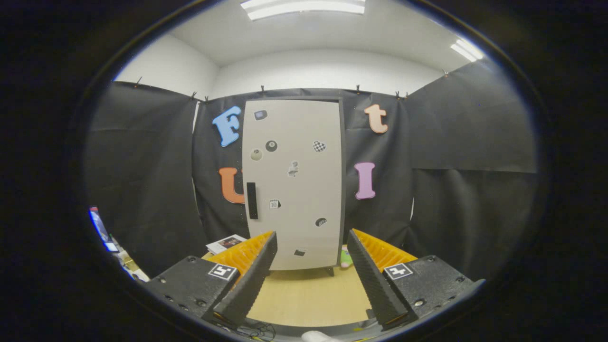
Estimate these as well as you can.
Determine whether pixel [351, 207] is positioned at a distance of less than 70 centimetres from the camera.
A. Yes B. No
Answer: B. No
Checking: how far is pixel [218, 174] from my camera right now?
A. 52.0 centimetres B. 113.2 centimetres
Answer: B. 113.2 centimetres
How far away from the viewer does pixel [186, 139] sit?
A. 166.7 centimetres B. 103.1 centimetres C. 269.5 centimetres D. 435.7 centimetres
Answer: B. 103.1 centimetres
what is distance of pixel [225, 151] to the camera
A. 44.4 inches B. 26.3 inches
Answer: A. 44.4 inches
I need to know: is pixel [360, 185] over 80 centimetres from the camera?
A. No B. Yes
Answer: B. Yes
